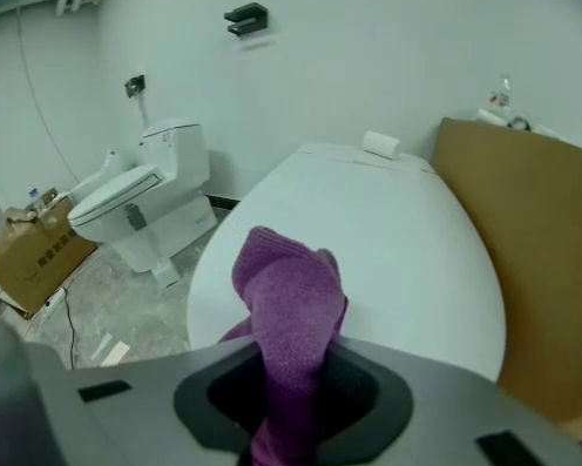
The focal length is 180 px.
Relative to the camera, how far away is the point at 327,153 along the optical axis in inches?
18.91

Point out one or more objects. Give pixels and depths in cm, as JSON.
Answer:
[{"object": "toilet lid", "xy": [407, 241], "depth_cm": 19.8}]

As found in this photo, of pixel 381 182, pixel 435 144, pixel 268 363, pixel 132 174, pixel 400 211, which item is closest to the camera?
pixel 268 363

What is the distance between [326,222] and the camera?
231mm

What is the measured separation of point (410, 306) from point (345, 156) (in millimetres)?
425

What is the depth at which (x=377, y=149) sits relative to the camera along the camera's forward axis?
1.506ft

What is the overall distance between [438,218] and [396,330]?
0.702ft

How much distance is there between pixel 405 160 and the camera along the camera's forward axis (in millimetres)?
452

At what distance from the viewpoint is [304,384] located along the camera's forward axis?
0.066 meters

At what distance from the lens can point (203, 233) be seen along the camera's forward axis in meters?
1.019

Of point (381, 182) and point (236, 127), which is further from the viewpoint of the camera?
point (236, 127)

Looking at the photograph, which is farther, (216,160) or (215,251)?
(216,160)

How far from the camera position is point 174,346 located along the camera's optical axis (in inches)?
19.69

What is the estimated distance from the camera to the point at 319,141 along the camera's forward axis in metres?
0.752

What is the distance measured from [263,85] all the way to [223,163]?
0.525m

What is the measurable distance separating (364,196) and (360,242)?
0.120 metres

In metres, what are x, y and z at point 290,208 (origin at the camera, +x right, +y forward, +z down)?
(-0.001, 0.259, -0.036)

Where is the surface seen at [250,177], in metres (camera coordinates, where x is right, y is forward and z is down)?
(-0.240, 1.025, -0.330)
